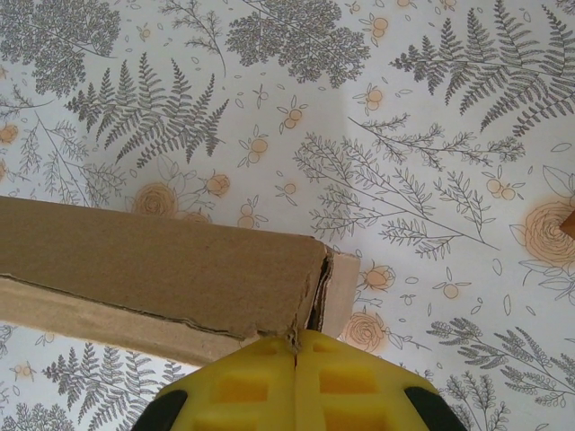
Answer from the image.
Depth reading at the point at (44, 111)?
about 12.7 inches

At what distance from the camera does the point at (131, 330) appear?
about 3.4 inches

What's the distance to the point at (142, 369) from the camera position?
about 10.5 inches

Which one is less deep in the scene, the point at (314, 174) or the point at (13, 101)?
the point at (314, 174)

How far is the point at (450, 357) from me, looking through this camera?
about 8.9 inches

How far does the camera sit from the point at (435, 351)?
about 9.0 inches

